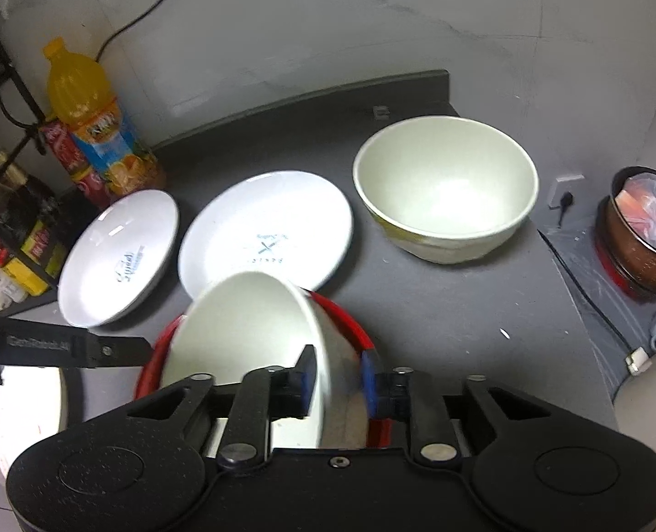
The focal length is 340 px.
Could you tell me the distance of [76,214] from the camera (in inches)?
16.78

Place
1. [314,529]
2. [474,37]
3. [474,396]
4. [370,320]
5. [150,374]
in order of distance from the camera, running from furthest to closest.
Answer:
[474,37] → [370,320] → [150,374] → [474,396] → [314,529]

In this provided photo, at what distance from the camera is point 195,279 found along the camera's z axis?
0.300 metres

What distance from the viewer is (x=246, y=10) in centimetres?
31.0

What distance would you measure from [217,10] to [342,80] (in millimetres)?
191

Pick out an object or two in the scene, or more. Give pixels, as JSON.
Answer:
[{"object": "red bowl", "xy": [353, 323]}, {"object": "lined bin", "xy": [650, 232]}]

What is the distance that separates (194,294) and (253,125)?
0.263m

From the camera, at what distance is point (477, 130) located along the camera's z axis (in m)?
0.270

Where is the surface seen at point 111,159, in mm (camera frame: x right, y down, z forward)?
(-276, -137, 353)

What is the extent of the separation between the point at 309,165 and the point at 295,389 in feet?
1.101

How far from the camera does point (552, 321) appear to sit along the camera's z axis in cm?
22.7

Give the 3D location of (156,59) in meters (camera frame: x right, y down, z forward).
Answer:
(-0.224, -0.268, 0.337)

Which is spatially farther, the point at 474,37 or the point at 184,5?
the point at 474,37

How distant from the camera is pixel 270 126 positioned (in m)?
0.435

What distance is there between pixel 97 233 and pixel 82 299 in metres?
0.097

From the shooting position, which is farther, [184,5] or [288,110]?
[288,110]

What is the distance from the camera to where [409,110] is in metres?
0.422

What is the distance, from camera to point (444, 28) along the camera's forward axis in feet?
1.127
